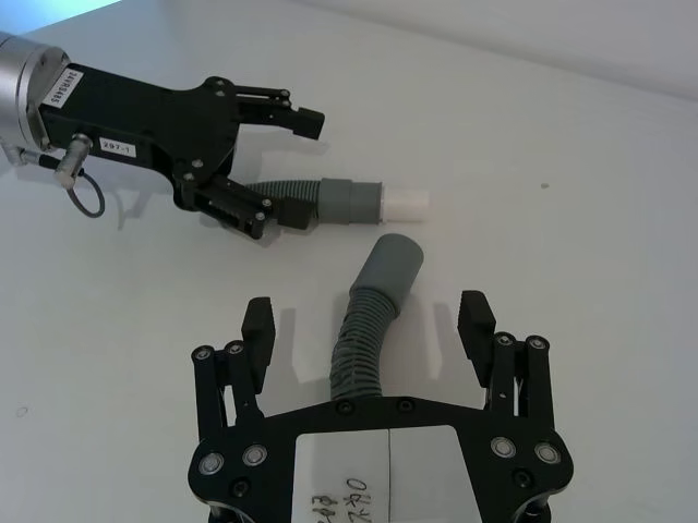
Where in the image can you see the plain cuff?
(393,263)

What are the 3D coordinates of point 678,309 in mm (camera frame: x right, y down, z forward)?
(177, 26, 228)

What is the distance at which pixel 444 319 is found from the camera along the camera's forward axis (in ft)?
0.811

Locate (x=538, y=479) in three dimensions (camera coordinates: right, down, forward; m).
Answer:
(0.045, 0.052, 0.101)

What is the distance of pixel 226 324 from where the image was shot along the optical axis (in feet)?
0.831

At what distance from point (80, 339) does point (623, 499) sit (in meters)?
0.296

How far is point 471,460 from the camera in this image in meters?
0.105

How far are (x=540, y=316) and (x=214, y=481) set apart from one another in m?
0.195

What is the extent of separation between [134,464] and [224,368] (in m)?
0.107

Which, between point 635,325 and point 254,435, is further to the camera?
point 635,325

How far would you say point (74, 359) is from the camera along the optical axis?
25.2cm

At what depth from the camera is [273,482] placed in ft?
0.333

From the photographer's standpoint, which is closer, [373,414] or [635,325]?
[373,414]

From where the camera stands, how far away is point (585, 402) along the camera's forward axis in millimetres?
207

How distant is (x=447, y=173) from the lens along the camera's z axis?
32.4 centimetres

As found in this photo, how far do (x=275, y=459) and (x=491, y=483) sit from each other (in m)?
0.052

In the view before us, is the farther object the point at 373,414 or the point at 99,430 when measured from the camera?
the point at 99,430

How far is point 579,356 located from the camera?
221mm
